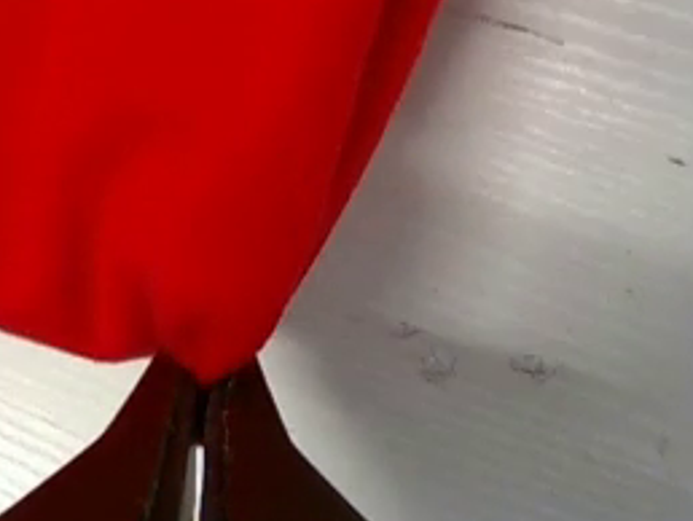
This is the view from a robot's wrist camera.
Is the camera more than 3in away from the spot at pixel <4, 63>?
yes
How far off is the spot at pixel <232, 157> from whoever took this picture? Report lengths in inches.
6.1in
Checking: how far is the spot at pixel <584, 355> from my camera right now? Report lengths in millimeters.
159mm
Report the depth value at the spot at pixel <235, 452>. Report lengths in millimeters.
101mm
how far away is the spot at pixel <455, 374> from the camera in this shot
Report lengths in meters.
0.169m
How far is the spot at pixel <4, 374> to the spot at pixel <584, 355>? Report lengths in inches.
4.7in
